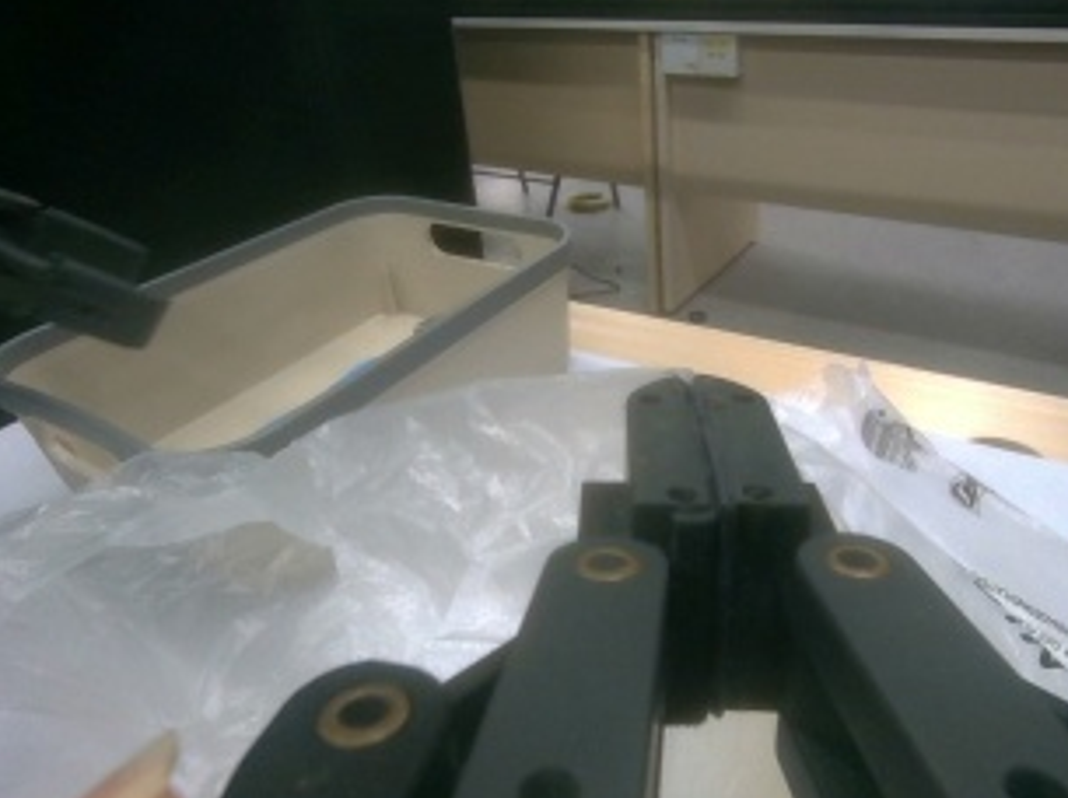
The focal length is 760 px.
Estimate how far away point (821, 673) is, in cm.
6.7
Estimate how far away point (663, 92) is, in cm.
169.5
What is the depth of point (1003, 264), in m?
2.195
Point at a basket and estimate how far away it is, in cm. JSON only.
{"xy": [477, 337], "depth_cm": 39.2}
